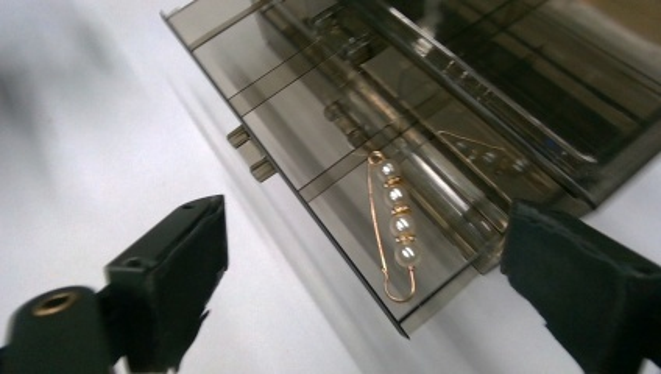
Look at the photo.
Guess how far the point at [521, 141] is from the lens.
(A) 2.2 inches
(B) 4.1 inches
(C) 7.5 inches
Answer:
B
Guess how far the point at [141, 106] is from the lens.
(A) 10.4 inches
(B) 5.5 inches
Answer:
A
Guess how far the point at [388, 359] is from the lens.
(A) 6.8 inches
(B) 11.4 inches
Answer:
A
